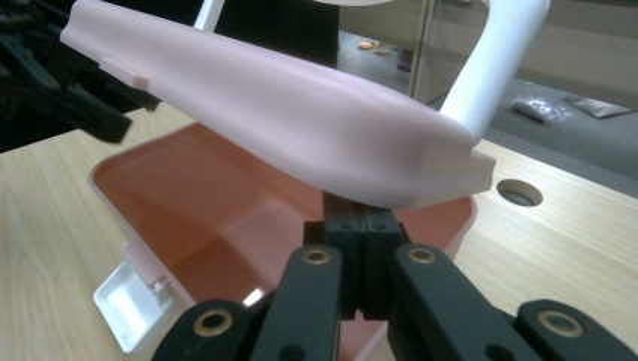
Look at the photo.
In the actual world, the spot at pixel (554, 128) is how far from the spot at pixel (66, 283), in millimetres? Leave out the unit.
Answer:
2038
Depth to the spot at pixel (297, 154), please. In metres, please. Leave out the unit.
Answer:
0.082
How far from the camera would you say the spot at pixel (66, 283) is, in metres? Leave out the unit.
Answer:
0.300
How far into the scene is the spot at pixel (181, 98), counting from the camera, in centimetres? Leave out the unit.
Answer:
11.9
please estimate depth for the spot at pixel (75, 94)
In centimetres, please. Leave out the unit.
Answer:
20.8
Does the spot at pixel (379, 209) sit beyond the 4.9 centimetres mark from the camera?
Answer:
yes
